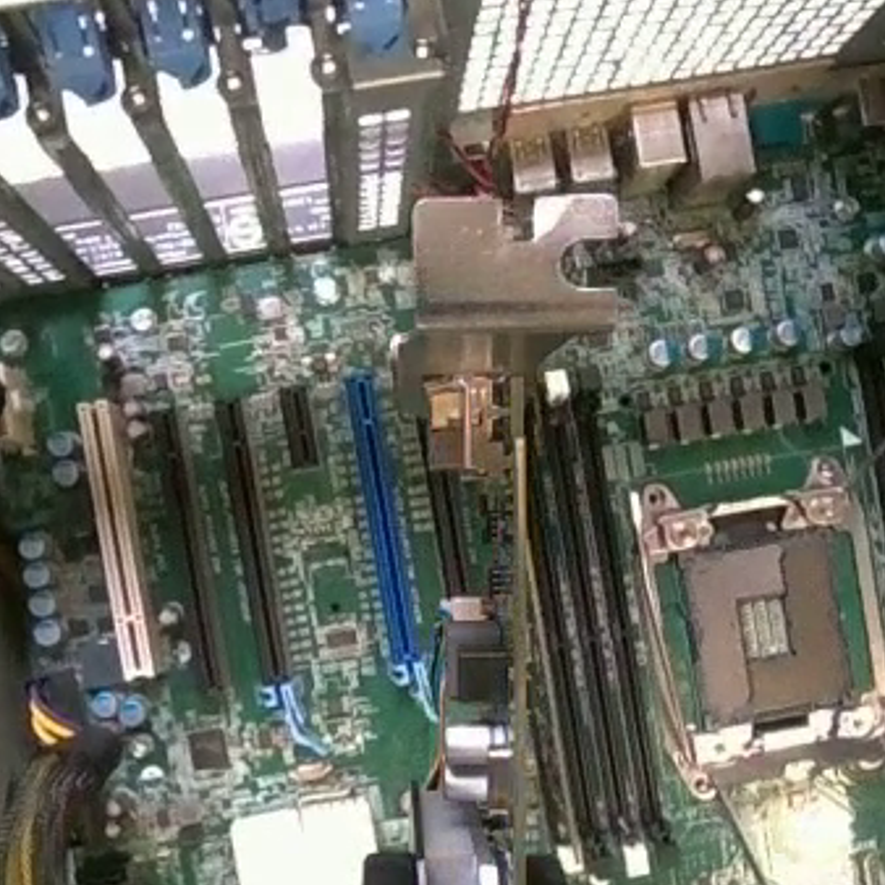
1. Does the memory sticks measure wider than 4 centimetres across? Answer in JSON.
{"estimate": false}
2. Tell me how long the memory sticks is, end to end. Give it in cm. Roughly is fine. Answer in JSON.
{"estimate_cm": 14}
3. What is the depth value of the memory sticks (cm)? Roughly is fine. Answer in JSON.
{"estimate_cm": 33}
